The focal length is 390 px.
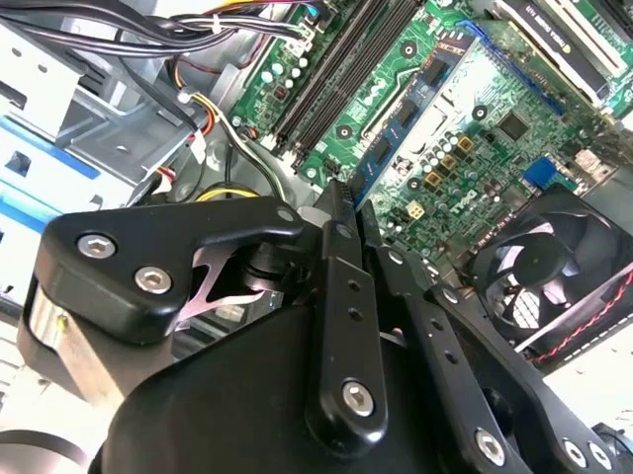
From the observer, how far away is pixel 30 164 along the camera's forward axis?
0.164m

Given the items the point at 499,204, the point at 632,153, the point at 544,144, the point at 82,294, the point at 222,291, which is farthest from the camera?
the point at 499,204

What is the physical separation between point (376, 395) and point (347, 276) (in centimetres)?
3.5

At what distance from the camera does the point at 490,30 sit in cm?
24.6

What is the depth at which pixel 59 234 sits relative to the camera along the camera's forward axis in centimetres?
7.3

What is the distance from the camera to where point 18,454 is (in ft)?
1.167

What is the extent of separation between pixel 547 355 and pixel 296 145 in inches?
8.74

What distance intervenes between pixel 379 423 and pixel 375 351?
17mm

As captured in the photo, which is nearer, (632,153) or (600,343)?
(600,343)

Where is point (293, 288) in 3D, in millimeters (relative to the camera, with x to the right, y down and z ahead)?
(-6, 16, 115)

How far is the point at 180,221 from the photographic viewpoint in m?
0.093

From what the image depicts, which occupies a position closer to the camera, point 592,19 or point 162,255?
point 162,255

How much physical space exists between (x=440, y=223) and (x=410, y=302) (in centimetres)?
26.6

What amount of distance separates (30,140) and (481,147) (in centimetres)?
29.8

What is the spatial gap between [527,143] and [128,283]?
32.8 cm

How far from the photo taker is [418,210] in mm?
343

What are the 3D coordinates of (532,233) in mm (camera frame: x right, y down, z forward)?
(154, 0, 275)

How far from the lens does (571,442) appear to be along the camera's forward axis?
82mm

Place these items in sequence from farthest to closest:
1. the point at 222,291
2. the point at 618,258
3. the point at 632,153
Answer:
the point at 632,153 > the point at 618,258 > the point at 222,291

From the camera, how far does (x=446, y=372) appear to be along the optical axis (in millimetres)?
80

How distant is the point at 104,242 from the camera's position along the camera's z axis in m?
0.077

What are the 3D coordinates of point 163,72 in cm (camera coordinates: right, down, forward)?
(-10.9, -11.6, 27.9)

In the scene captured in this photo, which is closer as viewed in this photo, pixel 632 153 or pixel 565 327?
pixel 565 327
